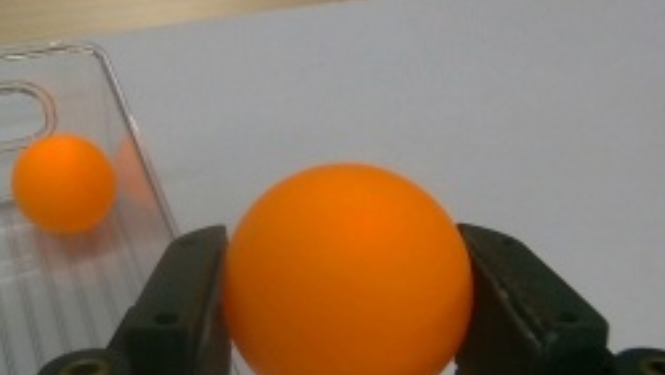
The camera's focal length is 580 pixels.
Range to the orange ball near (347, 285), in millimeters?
About 71 millimeters

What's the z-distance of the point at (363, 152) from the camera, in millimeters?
About 315 millimeters

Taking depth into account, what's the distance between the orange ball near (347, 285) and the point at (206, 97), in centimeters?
About 26.3 centimeters

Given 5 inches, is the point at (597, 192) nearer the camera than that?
No

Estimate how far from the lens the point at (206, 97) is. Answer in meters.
About 0.316 meters

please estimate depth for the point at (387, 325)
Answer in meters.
About 0.072 meters

